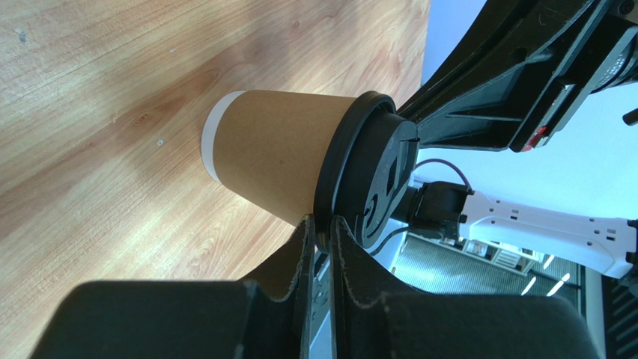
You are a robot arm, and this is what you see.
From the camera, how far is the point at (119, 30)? 12.9 cm
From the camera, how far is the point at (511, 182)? 73.4 cm
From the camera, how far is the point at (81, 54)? 12.0 cm
